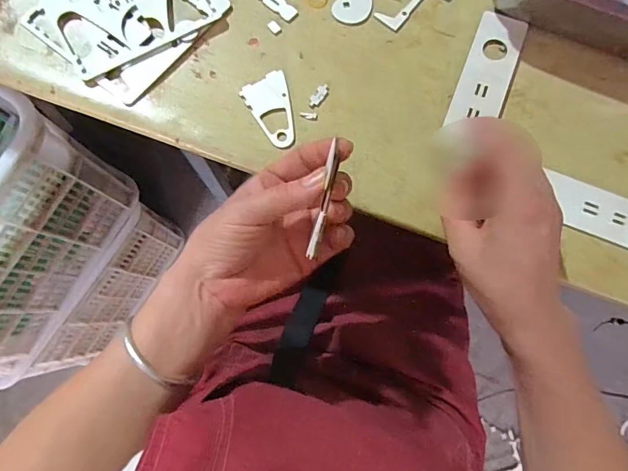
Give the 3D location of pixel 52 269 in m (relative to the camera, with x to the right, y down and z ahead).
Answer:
(-0.427, 0.056, 0.685)

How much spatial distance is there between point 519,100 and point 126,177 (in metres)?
0.676

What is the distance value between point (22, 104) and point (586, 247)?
616mm

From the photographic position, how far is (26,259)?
616mm

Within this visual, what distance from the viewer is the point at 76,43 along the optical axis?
396 millimetres

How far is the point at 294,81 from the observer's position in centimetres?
39.6

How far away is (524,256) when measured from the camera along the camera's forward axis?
0.888 ft

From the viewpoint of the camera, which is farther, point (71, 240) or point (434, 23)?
point (71, 240)

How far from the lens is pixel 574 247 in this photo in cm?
37.4

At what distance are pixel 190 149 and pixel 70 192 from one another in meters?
0.346

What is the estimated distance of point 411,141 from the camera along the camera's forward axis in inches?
15.27

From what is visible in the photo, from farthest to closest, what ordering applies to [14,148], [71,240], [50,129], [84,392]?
[71,240] > [50,129] > [14,148] > [84,392]

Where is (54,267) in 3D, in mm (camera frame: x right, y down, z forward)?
(-426, 53, 686)

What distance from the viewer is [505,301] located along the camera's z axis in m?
0.280

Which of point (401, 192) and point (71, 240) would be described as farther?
point (71, 240)

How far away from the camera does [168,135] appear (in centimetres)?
37.9

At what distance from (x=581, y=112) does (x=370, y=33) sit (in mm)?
215

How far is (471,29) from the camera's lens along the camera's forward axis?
0.415 m

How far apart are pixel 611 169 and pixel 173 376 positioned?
1.388 feet

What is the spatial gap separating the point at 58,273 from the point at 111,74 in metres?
0.459

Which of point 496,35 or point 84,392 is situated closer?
point 84,392

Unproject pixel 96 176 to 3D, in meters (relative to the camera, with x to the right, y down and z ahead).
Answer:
(-0.349, -0.094, 0.673)

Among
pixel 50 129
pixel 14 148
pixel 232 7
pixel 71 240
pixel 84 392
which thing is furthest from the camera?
pixel 71 240
